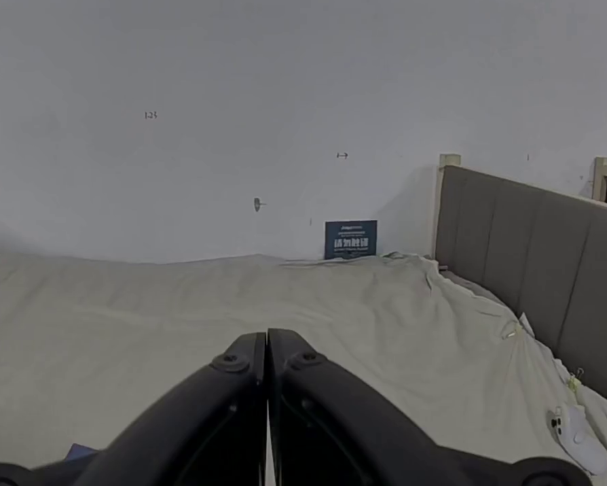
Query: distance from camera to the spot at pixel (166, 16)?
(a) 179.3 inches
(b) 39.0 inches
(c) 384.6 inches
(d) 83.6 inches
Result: b
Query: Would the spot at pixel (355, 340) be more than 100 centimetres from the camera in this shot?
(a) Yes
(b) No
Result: b
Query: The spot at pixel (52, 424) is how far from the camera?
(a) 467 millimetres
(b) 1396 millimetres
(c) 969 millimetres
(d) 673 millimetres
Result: a
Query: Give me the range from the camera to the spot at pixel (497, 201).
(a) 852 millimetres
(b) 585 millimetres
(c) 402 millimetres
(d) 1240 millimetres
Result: a
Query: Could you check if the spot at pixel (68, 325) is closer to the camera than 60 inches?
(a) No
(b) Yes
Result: b
